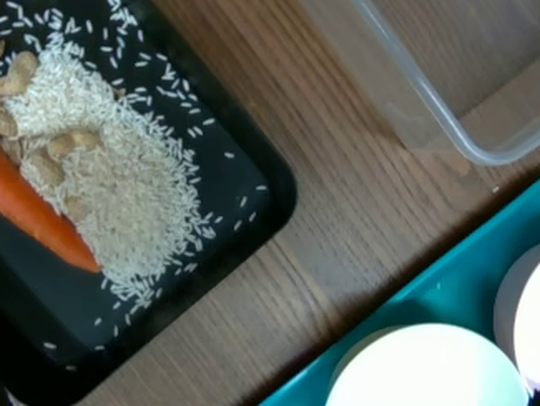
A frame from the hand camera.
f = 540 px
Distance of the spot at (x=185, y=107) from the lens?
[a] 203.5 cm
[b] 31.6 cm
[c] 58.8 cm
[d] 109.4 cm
[b] 31.6 cm

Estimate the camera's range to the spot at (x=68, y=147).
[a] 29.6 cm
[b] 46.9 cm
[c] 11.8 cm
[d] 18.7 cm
[a] 29.6 cm

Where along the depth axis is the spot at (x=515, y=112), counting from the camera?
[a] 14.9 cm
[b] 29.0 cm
[b] 29.0 cm

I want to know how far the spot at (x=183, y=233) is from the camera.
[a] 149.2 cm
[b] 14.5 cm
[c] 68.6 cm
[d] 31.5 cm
[d] 31.5 cm

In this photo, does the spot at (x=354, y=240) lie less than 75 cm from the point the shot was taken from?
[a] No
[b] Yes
[b] Yes

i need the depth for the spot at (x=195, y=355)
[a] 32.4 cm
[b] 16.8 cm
[a] 32.4 cm

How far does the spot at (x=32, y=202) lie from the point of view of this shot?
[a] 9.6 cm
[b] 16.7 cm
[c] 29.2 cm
[c] 29.2 cm

